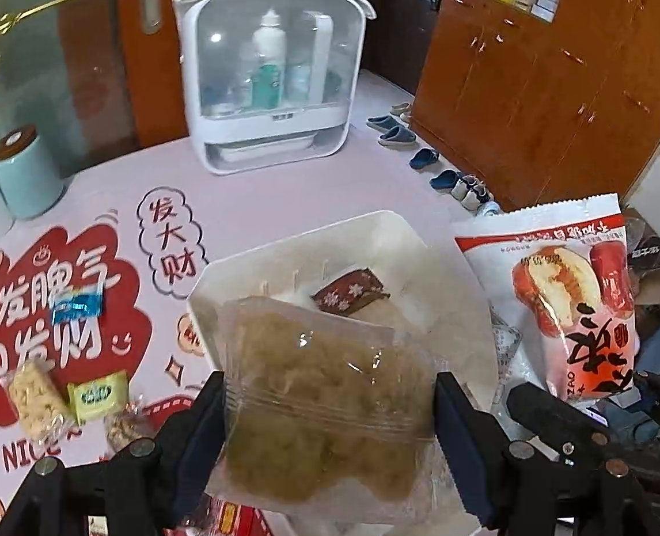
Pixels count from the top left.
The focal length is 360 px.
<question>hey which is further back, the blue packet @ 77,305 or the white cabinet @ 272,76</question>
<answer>white cabinet</answer>
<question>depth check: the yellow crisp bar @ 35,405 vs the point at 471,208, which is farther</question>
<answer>point at 471,208</answer>
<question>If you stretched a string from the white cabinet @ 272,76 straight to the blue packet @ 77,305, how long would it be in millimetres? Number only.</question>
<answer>411</answer>
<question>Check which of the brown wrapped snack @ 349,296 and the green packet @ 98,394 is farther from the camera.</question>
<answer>brown wrapped snack</answer>
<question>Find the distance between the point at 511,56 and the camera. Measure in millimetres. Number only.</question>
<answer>1377</answer>
